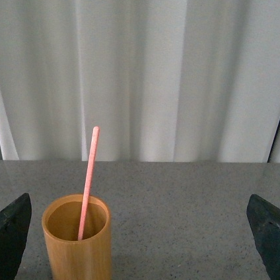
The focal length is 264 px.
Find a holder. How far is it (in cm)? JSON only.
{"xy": [77, 258], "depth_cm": 28.9}
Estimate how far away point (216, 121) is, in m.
0.611
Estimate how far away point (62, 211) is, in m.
0.335
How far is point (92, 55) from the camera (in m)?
0.510
